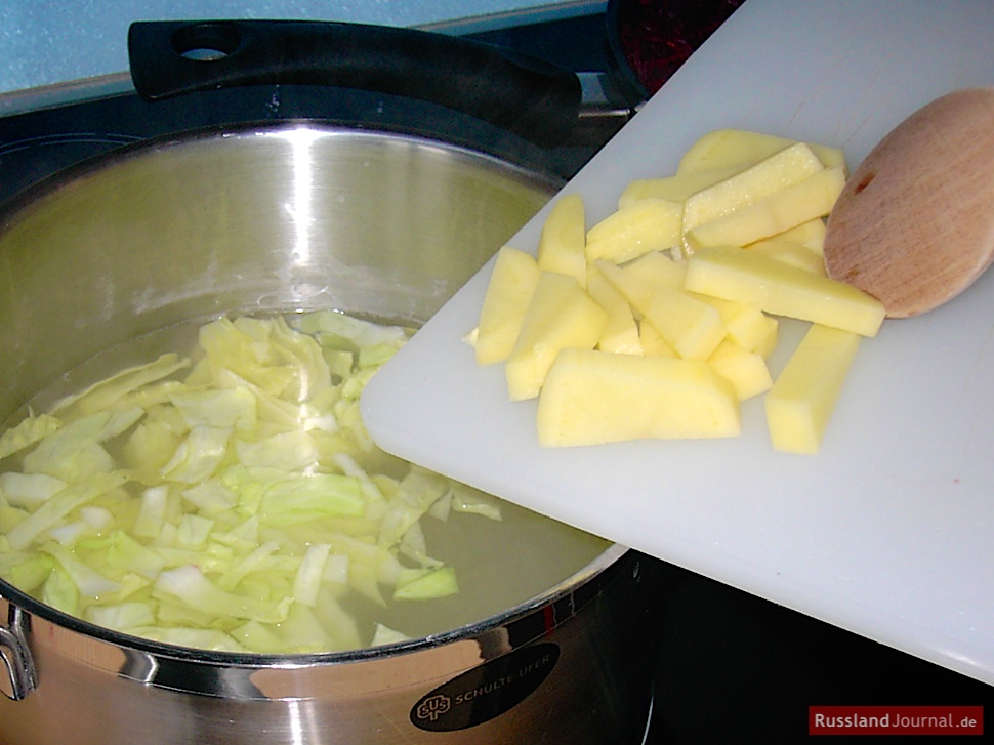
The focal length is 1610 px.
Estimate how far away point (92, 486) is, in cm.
61.3
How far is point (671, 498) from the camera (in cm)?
47.5
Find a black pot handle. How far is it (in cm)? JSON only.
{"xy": [359, 67], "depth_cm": 61.6}
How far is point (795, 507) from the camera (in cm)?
46.7
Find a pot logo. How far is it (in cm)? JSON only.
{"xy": [485, 690], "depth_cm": 45.3}
